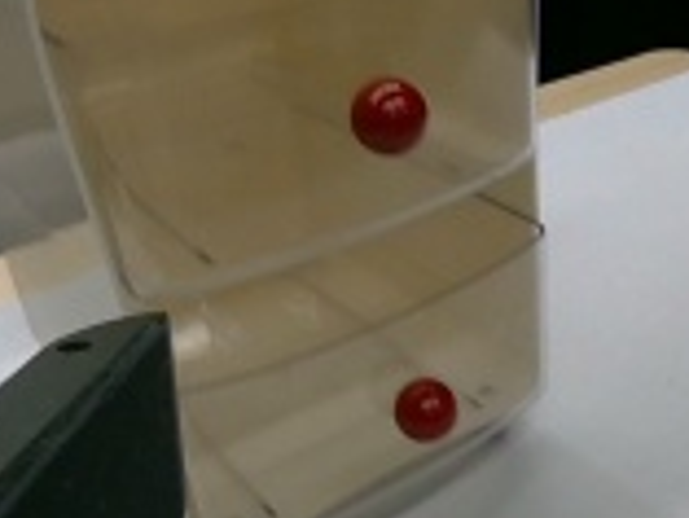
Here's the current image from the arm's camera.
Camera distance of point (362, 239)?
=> Approx. 23.0 centimetres
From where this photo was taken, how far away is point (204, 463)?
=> Approx. 24.1 centimetres
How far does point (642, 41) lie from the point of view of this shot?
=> Approx. 126.0 centimetres
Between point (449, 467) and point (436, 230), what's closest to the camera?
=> Point (436, 230)
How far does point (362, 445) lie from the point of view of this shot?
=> Approx. 25.8 centimetres
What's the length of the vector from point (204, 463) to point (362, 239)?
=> Approx. 6.9 centimetres
